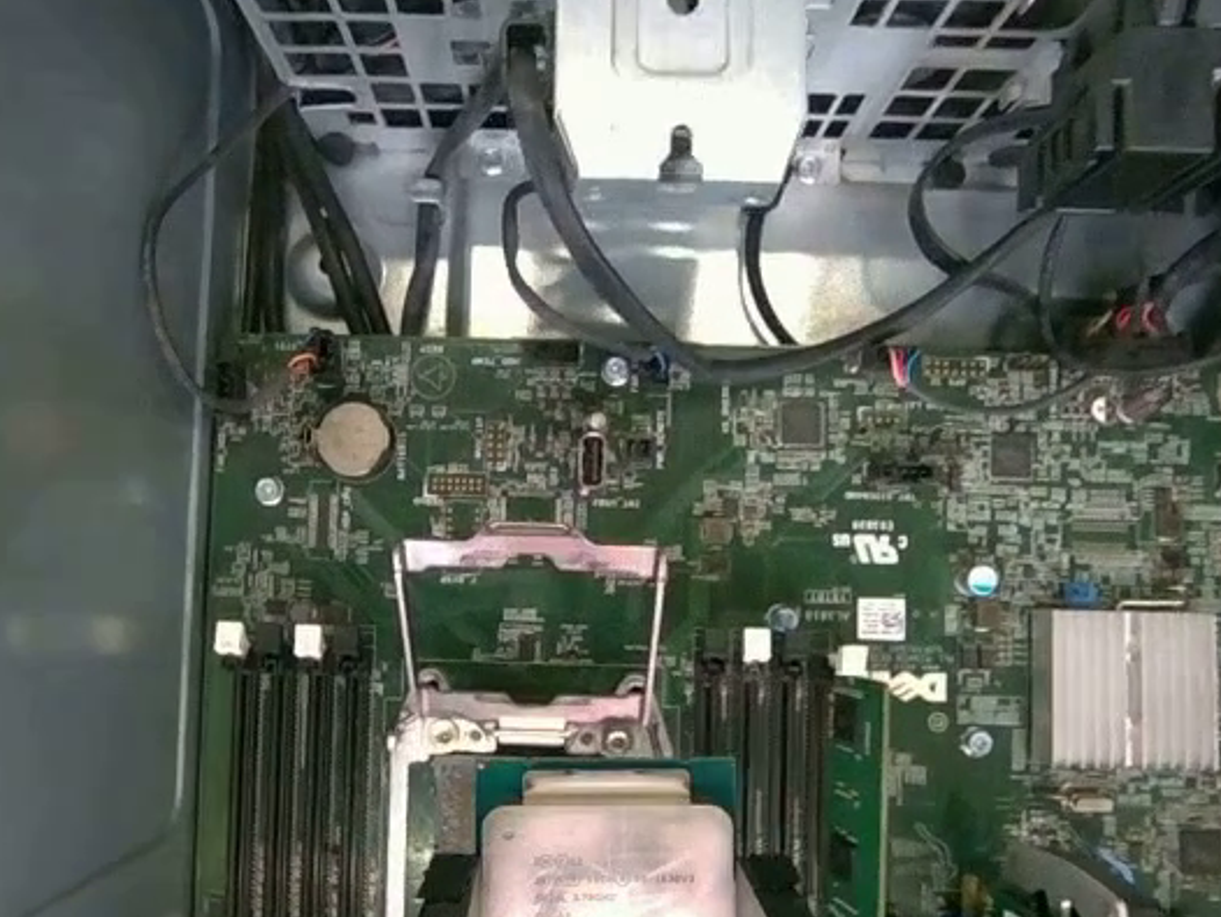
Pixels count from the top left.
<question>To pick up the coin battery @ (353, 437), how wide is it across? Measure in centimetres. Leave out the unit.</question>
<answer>2.2</answer>
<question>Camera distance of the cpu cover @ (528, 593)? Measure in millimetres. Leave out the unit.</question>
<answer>251</answer>
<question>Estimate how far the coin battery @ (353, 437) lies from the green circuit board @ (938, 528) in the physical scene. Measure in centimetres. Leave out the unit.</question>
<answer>16.1</answer>
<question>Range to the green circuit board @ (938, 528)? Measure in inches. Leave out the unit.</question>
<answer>9.9</answer>
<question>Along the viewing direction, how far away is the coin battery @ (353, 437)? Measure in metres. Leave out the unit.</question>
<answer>0.248</answer>
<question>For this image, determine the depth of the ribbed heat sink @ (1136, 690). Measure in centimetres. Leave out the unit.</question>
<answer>23.6</answer>
